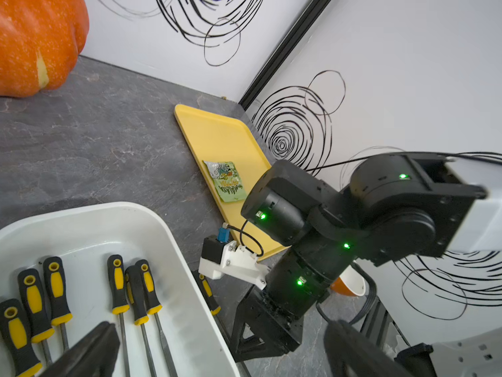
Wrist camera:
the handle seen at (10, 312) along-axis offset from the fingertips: 67 mm
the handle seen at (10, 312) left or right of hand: Left
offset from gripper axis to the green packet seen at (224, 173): Right 8 mm and down 81 mm
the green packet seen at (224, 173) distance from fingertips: 414 mm
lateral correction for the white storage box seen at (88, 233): Left
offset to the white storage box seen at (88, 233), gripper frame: Left 146 mm, down 51 mm and forward 144 mm
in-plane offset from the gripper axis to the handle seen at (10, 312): Left 178 mm and down 74 mm
